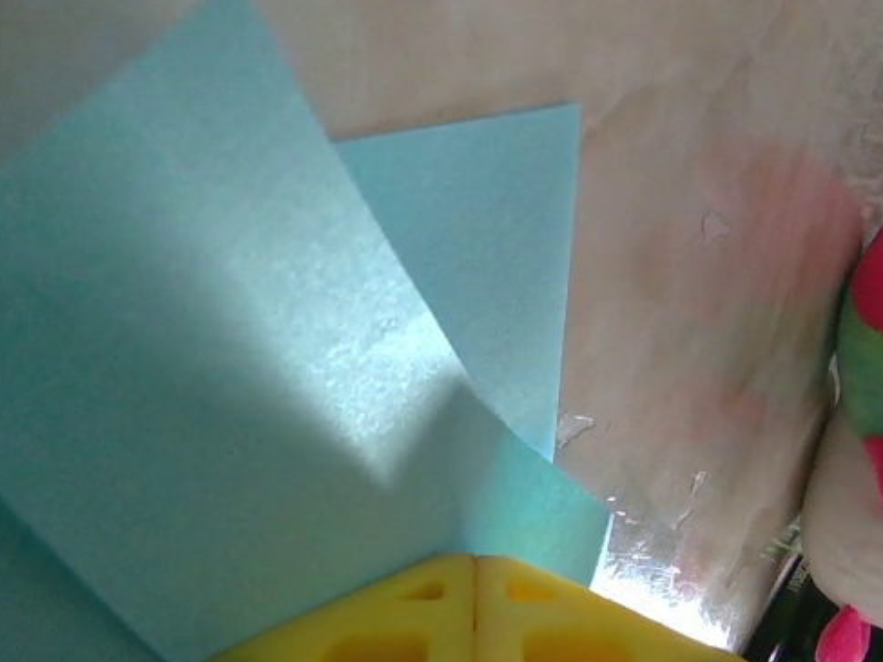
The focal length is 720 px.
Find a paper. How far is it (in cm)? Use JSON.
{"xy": [167, 334], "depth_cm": 5.3}
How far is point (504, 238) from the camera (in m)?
0.084
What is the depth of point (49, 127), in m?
0.043
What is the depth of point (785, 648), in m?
0.361
